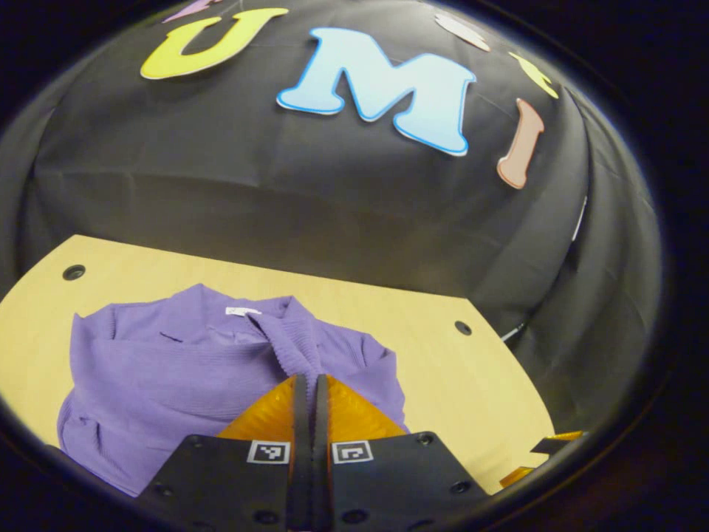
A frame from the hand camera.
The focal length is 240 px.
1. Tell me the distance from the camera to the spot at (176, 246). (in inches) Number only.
16.6
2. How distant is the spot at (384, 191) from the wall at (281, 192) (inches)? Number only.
8.0
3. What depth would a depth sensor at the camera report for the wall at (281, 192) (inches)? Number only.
16.4
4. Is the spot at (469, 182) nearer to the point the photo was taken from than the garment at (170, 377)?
No
